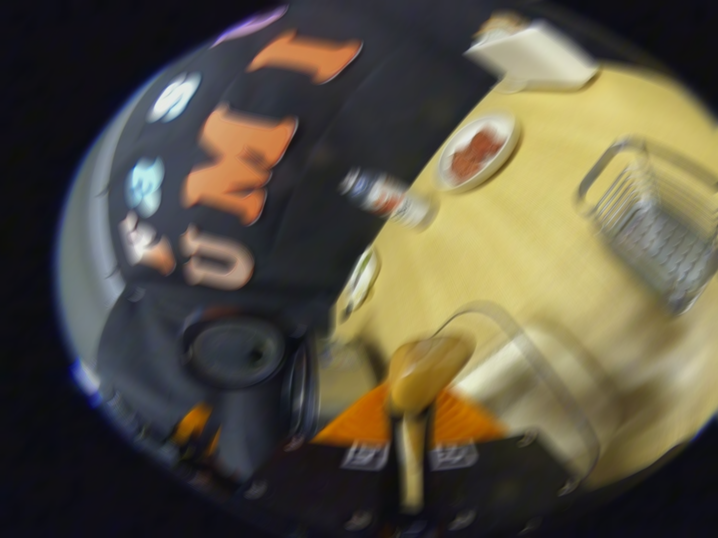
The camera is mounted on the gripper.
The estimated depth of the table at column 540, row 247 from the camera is 20.4 centimetres.
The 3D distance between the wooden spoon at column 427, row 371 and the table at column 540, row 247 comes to 21.9 centimetres.
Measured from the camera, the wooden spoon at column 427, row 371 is 8.7 centimetres away.
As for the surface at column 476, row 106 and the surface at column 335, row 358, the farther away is the surface at column 476, row 106.
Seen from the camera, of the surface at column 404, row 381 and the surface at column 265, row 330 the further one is the surface at column 265, row 330.
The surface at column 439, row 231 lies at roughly 41.8 centimetres from the camera.
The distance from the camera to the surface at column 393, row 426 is 8.3 centimetres.
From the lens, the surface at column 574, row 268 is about 15.6 centimetres away.
